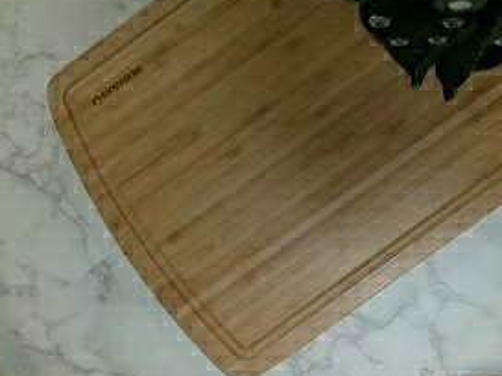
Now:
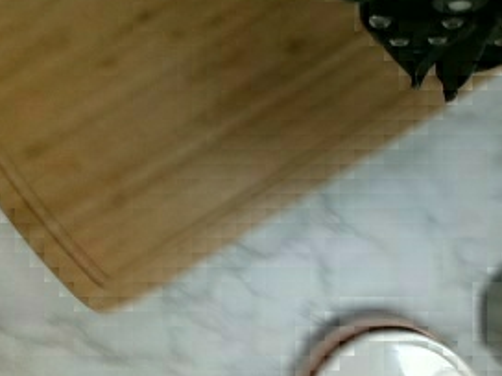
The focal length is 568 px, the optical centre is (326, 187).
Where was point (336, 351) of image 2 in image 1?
out of view
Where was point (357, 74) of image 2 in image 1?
[458, 154]
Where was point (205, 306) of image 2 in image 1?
[327, 372]
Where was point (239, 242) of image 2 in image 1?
[356, 313]
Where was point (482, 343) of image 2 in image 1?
out of view
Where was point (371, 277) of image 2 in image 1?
[481, 342]
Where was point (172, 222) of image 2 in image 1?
[296, 295]
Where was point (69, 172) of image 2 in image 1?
[205, 253]
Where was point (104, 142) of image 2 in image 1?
[235, 226]
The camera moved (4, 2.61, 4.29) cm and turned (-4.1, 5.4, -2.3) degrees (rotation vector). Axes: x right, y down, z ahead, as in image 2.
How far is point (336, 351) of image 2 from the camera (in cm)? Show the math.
In image 1: out of view, so can't triangulate
Depth by eye ≈ 35.9 cm
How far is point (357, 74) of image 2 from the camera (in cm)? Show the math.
In image 1: (458, 154)
Lens distortion: small
Corrected for the turn = (458, 154) rotated by (4.1, -5.4, 2.3) degrees = (405, 118)
Parallax in x = 405 − 357 = 48 px
Pixels from centre = 405 − 326 = 79 px
Depth = (focal length × move right − pixels from centre × move ahead) ÷ parallax = (568 × 4 − 79 × 4.29) ÷ 48 = (2272 − 338.91) ÷ 48 = 1933.09 ÷ 48 = 40.3 cm
